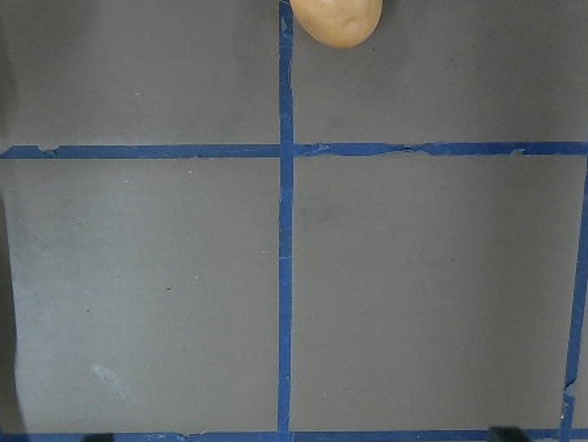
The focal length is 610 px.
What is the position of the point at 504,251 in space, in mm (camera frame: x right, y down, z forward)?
(165, 24, 492)

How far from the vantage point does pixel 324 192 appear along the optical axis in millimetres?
472

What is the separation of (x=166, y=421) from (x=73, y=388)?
0.081 metres

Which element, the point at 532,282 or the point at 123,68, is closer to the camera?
the point at 123,68

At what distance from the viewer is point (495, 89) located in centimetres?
46.8

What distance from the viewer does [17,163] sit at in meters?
0.451

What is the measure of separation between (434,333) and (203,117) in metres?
0.252

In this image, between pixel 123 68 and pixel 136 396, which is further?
pixel 136 396

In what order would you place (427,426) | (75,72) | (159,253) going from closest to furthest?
(75,72) → (159,253) → (427,426)

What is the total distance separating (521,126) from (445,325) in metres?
0.166

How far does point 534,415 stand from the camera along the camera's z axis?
520 millimetres

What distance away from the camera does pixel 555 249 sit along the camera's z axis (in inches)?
19.48

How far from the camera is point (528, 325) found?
505 millimetres

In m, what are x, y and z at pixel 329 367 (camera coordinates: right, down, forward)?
(0.029, 0.120, 0.499)

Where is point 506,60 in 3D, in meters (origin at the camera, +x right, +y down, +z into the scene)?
(0.157, -0.119, 0.464)

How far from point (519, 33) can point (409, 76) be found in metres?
0.085

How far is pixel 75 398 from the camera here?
0.488m

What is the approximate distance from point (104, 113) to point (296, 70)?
148mm

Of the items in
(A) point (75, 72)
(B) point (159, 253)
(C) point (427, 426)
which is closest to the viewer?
(A) point (75, 72)

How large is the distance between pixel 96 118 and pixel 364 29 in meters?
0.206

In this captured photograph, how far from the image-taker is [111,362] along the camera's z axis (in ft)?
1.590

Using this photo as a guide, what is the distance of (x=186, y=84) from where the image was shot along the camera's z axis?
1.473 ft

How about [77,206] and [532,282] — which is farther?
[532,282]
